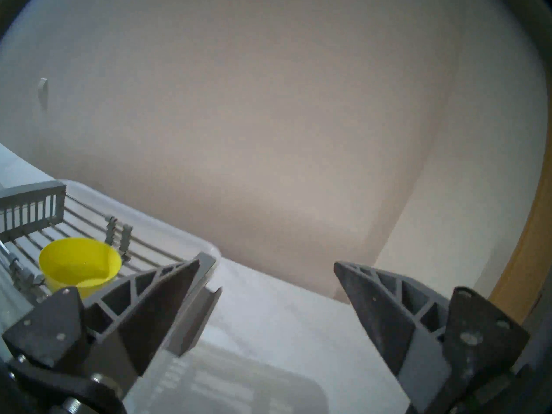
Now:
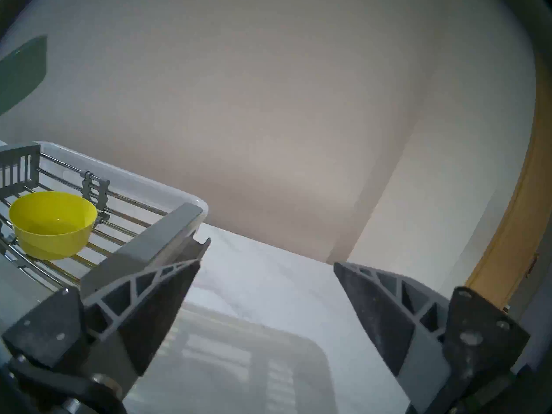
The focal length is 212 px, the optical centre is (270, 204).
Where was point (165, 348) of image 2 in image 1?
[175, 382]
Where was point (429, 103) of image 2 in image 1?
[441, 139]
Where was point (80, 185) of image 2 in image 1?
[104, 228]
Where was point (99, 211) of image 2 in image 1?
[121, 255]
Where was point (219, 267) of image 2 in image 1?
[228, 303]
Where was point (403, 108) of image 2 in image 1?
[415, 144]
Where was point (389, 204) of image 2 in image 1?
[400, 240]
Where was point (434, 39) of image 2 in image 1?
[447, 74]
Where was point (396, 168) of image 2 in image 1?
[407, 204]
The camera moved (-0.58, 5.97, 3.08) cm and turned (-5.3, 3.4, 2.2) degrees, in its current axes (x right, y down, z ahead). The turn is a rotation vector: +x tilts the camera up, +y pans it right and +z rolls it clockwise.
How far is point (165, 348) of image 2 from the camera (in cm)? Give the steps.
Same point in image 1: (175, 382)
Lens distortion: too large to triangulate
Depth ≈ 32.8 cm
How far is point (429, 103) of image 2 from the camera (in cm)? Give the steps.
Same point in image 1: (441, 139)
Lens distortion: too large to triangulate
Depth ≈ 91.8 cm
